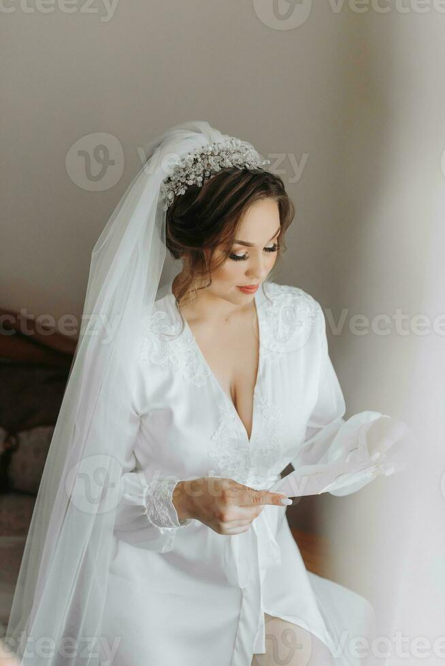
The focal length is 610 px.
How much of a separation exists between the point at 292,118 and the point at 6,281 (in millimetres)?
1102

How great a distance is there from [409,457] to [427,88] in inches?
25.4

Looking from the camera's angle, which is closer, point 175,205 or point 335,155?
point 175,205

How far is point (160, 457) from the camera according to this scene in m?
1.20

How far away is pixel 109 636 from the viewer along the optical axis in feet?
3.72

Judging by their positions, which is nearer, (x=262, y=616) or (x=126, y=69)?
(x=262, y=616)

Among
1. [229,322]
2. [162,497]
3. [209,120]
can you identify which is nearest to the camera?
[162,497]

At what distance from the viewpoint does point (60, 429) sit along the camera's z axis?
1.16 metres

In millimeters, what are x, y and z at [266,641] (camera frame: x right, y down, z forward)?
(83, 587, 1157)

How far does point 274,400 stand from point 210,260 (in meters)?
0.32

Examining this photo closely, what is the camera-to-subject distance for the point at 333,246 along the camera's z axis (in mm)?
1479

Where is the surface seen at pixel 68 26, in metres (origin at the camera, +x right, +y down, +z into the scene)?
(-0.43, -0.86, 1.71)

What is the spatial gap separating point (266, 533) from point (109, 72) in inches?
50.7

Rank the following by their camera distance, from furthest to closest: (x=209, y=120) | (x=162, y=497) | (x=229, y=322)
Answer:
(x=209, y=120) → (x=229, y=322) → (x=162, y=497)

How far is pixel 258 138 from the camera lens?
155 cm

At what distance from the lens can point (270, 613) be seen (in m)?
1.17

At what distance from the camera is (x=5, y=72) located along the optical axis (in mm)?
1821

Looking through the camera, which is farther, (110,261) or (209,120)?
(209,120)

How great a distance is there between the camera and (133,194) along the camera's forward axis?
115cm

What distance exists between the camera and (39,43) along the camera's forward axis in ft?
5.76

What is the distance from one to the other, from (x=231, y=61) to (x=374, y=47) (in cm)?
43

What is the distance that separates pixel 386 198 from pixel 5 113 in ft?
4.02

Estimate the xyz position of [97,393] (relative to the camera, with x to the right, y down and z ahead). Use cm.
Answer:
(-23, 11, 112)
